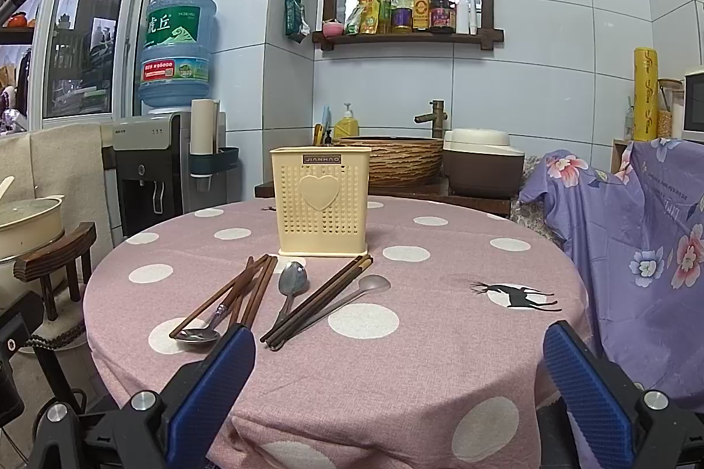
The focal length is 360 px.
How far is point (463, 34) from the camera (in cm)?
120.1
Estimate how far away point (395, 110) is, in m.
1.405
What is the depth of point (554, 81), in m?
1.252
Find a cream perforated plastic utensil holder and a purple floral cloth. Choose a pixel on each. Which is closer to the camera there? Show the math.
Cream perforated plastic utensil holder: pixel (320, 184), depth ≈ 48.4 cm
Purple floral cloth: pixel (666, 265), depth ≈ 75.4 cm
Comparison: 48.4 < 75.4
Answer: cream perforated plastic utensil holder
